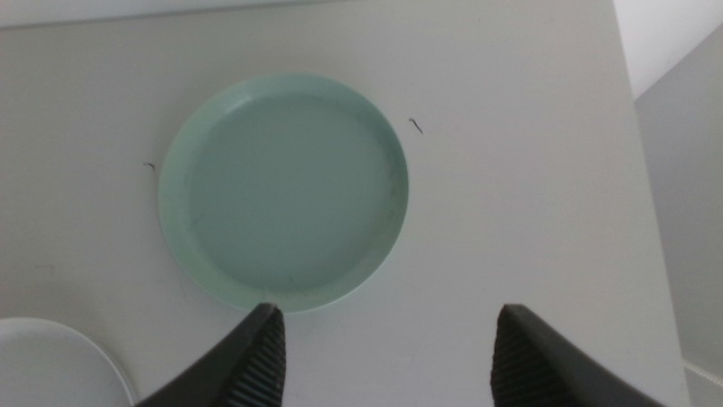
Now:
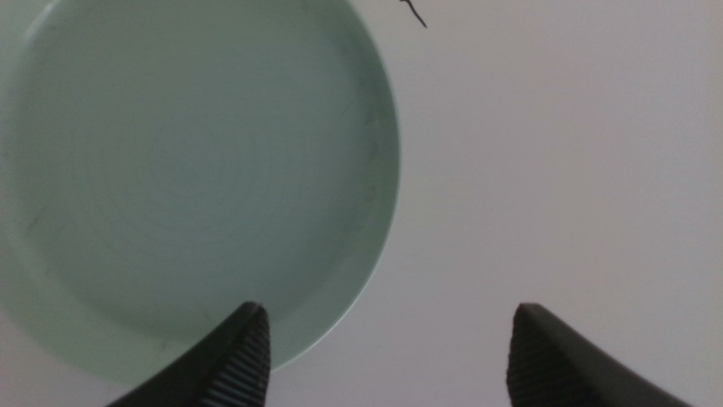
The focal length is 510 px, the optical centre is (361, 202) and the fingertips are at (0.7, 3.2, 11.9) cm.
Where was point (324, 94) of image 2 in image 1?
[367, 162]
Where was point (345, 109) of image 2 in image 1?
[378, 170]
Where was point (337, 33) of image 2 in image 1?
[376, 132]
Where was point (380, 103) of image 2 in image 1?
[398, 168]
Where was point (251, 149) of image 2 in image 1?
[323, 188]
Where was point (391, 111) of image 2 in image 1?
[405, 171]
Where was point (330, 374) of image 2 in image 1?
[360, 316]
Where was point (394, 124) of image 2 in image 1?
[405, 179]
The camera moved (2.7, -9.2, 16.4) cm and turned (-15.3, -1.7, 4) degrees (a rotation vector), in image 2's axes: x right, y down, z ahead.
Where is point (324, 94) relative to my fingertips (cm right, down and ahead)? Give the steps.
In image 1: (367, 162)
Lens distortion: small
With the camera's turn undone = (367, 162) rotated by (15.3, 1.7, -4) degrees = (375, 18)
Parallax in y = 18 - 94 = -76 px
Pixels from centre = 18 - 202 = -184 px
Depth = (focal length * move down - pixels from centre * move ahead) / parallax = (510 * (-9.2) - (-184) * 16.4) / (-76) = (-4692 - (-3017.6)) / (-76) = -1674.4 / (-76) = 22.0 cm
Right of the camera = (x - centre x) * depth / focal length = (324 - 361) * 22.0 / 510 = -1.6 cm
Down from the camera = (y - centre y) * depth / focal length = (94 - 202) * 22.0 / 510 = -4.7 cm
From the fingertips = (right, down, depth) - fingertips = (-1.6, -4.7, 22.0) - (0.7, 3.2, 11.9) = (-2.3, -7.9, 10.1) cm
Between the fingers? no
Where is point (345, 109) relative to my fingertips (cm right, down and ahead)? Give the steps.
In image 1: (378, 170)
Lens distortion: small
With the camera's turn undone = (378, 170) rotated by (15.3, 1.7, -4) degrees = (387, 26)
Parallax in y = 26 - 109 = -83 px
Pixels from centre = 26 - 202 = -176 px
Depth = (focal length * move down - pixels from centre * move ahead) / parallax = (510 * (-9.2) - (-176) * 16.4) / (-83) = (-4692 - (-2886.4)) / (-83) = -1805.6 / (-83) = 21.8 cm
Right of the camera = (x - centre x) * depth / focal length = (345 - 361) * 21.8 / 510 = -0.7 cm
Down from the camera = (y - centre y) * depth / focal length = (109 - 202) * 21.8 / 510 = -4.0 cm
From the fingertips = (right, down, depth) - fingertips = (-0.7, -4.0, 21.8) - (0.7, 3.2, 11.9) = (-1.4, -7.2, 9.9) cm
Between the fingers? no
